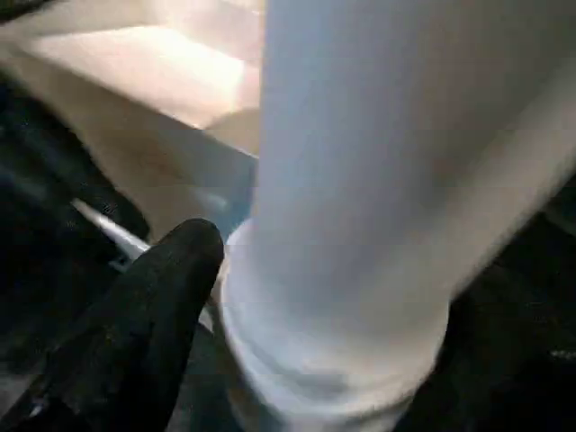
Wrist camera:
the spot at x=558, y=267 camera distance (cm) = 19.1
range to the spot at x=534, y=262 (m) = 0.191
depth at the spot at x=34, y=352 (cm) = 13.1
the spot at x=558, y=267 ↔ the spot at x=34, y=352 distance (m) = 0.249
